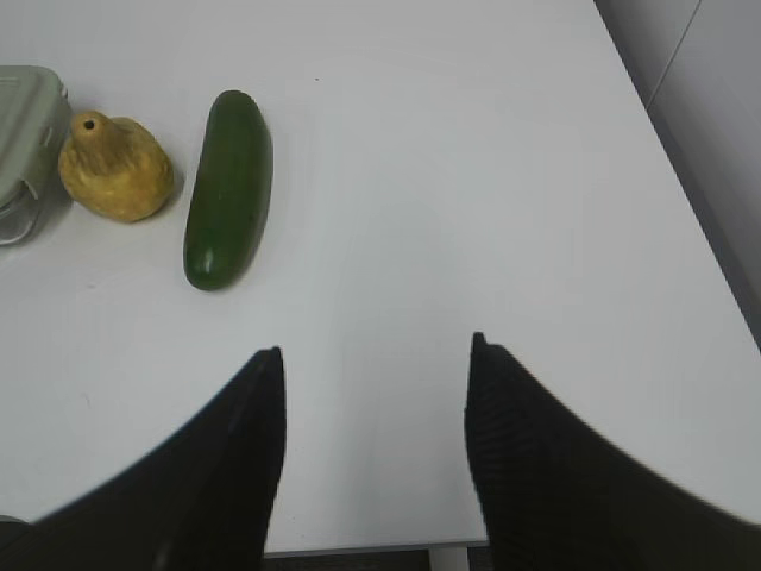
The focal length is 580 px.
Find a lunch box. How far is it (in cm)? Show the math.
Location: (26, 131)
Edges: (35, 67), (35, 227)
Size in pixels = 227 - 67 = 160 px
True size ≈ 11.8 cm
Depth = focal length * true size / size in pixels = 580 * 11.8 / 160 = 42.8 cm
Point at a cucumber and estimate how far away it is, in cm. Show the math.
Location: (228, 188)
Edges: (193, 185), (269, 200)
Size in pixels = sqrt((269 - 193)^2 + (200 - 185)^2) = 77 px
True size ≈ 5.3 cm
Depth = focal length * true size / size in pixels = 580 * 5.3 / 77 = 39.9 cm
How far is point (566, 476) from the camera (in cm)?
7.4
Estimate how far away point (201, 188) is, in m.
0.402
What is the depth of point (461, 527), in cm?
31.3
